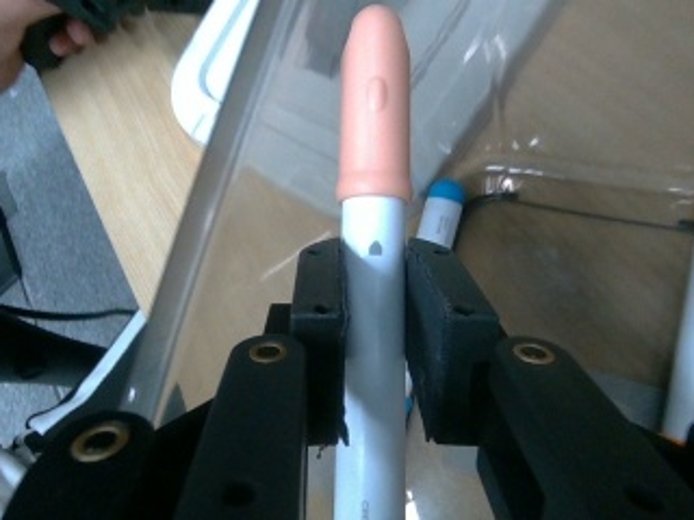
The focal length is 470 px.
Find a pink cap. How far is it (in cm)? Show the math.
Pixel: (376, 55)
Opposite edges: (341, 102), (408, 102)
Size in the image = 408 − 341 = 67 px
True size ≈ 1.5 cm
Depth = focal length × true size ÷ size in the image = 470 × 1.5 ÷ 67 = 10.5 cm
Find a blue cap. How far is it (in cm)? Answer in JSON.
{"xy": [447, 189], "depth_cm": 19.6}
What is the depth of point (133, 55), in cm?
30.4
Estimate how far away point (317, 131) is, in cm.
23.5
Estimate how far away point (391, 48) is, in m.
0.103
